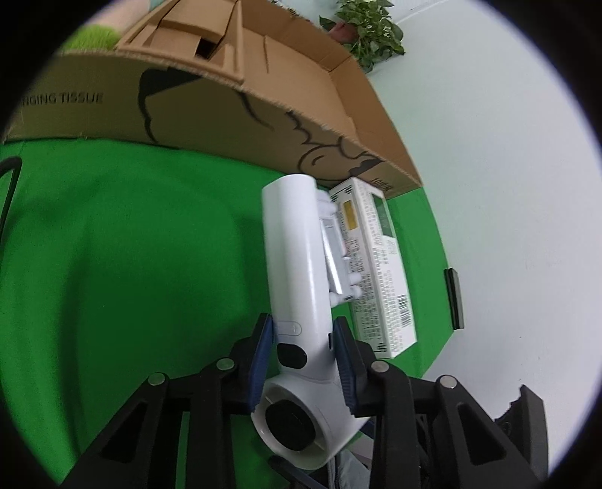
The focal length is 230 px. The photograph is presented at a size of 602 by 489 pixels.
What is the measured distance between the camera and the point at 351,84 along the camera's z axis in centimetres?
34.4

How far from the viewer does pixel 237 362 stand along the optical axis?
77 mm

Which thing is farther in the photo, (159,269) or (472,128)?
(472,128)

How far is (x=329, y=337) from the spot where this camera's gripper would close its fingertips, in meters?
0.024

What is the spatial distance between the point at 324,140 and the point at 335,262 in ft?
0.315

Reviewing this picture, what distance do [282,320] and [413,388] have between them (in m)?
0.068

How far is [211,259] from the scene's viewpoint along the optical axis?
5.38 inches

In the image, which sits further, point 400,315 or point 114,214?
point 400,315

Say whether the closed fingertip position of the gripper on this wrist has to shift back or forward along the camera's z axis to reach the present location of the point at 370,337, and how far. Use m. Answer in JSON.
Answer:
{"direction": "forward", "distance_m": 0.070}

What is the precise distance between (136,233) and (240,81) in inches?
4.12

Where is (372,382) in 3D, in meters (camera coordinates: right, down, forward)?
(0.024, 0.043, 0.071)

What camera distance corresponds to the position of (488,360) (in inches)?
18.51

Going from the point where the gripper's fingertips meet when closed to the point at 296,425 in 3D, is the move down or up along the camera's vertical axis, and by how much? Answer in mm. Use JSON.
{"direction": "down", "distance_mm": 41}

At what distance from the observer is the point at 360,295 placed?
197 millimetres

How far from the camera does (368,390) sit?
68 millimetres

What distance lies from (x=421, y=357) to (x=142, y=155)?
0.416 meters

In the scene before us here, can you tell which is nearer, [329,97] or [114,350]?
[114,350]

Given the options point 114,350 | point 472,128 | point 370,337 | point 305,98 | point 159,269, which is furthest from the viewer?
point 472,128

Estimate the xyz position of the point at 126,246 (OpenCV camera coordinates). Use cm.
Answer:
(-9.8, -0.7, 10.1)

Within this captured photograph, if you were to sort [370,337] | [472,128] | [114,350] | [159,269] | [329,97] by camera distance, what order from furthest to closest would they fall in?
[472,128], [329,97], [370,337], [159,269], [114,350]

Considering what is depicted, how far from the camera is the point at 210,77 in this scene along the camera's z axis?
0.273 feet

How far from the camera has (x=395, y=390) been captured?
61mm

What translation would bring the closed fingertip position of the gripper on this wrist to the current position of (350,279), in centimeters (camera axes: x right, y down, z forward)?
(4.0, -1.8, 6.9)

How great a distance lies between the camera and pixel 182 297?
0.387 ft

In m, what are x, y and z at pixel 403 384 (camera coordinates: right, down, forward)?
(0.033, 0.041, 0.063)

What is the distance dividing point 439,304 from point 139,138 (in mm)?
542
